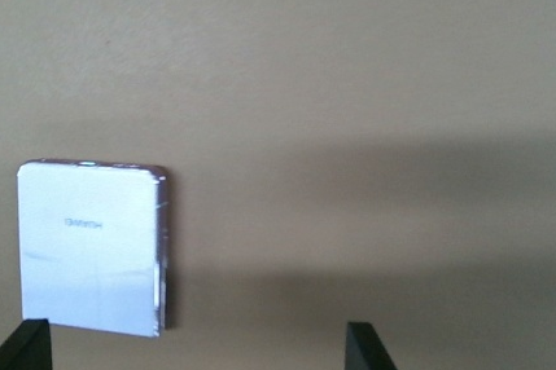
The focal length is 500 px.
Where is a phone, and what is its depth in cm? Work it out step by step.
Location: (91, 215)
Edges: (87, 328), (94, 161)
Size in pixels = √((94 − 87)² + (328 − 161)²) = 167 px
True size ≈ 8.4 cm
Distance from the camera = focal length × true size / size in pixels = 500 × 8.4 / 167 = 25.1 cm
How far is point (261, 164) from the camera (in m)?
0.249
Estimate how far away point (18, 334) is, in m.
0.136
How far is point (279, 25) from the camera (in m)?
0.239
